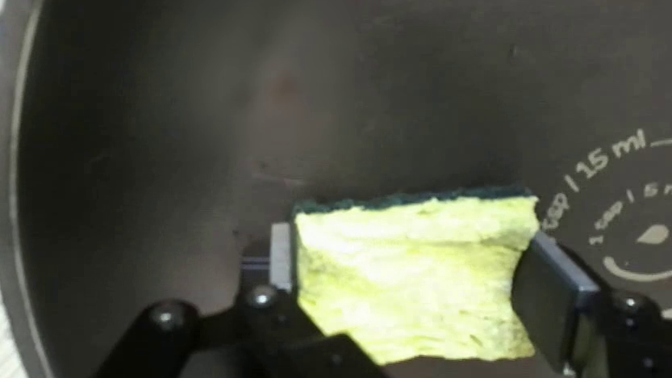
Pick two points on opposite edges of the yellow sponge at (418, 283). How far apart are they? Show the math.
Actual size ≈ 4.3 cm
Edge pixels: (415, 196), (421, 356)
Size in the image = √((421 − 415)² + (356 − 196)²) = 160 px
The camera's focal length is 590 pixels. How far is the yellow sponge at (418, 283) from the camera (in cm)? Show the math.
Distance from the camera = focal length × actual size ÷ size in the image = 590 × 4.3 ÷ 160 = 15.9 cm
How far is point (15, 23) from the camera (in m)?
0.113
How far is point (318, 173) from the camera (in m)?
0.170
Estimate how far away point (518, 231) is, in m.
0.147
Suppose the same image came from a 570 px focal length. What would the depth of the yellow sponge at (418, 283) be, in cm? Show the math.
Distance from the camera = focal length × actual size ÷ size in the image = 570 × 4.3 ÷ 160 = 15.3 cm
